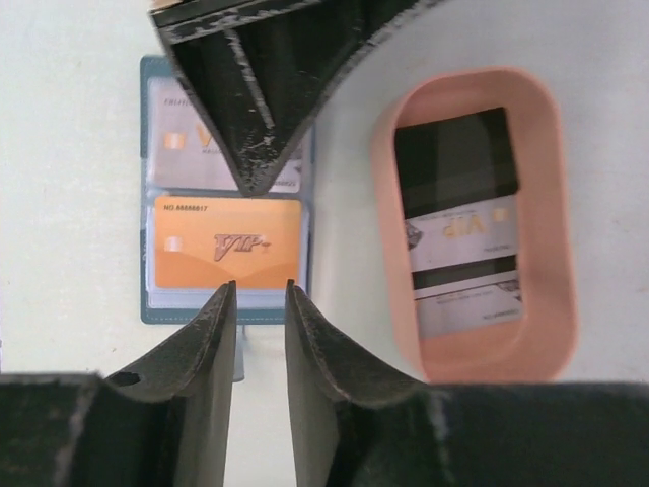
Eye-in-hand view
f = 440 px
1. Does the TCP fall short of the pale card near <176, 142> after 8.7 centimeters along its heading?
yes
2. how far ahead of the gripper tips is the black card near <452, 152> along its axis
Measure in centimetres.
roughly 13.1 centimeters
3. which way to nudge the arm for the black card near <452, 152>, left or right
right
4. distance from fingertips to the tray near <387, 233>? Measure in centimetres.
roughly 13.2 centimeters
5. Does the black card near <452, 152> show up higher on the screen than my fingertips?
yes
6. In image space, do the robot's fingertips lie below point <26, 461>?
no
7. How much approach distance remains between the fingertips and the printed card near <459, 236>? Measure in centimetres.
roughly 9.6 centimeters
